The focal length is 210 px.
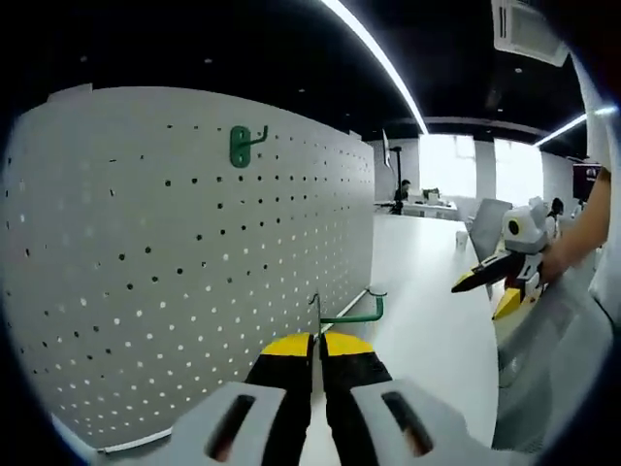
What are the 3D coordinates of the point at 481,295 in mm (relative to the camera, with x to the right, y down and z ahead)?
(474, 164, 414)

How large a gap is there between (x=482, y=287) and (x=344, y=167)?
54.4 centimetres

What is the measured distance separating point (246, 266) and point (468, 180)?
19.148 feet

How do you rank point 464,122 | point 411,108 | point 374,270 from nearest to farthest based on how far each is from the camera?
point 374,270 → point 411,108 → point 464,122

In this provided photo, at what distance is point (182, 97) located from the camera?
0.125 m

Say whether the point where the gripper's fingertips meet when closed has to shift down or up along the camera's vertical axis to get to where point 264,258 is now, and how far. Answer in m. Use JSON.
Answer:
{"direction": "up", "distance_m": 0.025}

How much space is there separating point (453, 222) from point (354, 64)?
248.5 centimetres

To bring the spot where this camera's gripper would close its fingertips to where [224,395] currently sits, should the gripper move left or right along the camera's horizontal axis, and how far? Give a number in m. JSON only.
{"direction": "left", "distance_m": 0.026}

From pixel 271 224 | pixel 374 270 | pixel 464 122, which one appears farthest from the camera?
pixel 464 122

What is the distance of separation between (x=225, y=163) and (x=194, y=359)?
0.210 m

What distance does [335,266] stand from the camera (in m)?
0.373

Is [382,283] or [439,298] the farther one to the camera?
[382,283]

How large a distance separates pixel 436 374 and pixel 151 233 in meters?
0.408

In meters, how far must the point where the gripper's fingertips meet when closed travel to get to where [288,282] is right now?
0.156

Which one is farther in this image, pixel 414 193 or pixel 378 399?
pixel 414 193

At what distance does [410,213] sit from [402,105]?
2331mm

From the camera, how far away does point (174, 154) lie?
5.35 inches

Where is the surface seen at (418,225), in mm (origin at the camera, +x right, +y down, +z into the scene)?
(790, -85, 1390)

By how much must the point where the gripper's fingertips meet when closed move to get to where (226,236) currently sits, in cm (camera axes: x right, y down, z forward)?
(-8.4, -5.1, 6.9)

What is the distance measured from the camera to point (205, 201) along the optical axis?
0.556ft

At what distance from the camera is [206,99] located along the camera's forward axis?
5.67 inches

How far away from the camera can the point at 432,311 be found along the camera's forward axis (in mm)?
400

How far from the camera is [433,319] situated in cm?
36.9

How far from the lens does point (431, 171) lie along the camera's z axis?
4.572 m

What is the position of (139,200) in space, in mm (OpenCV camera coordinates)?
(-139, -29, 119)

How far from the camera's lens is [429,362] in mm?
256

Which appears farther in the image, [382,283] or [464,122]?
[464,122]
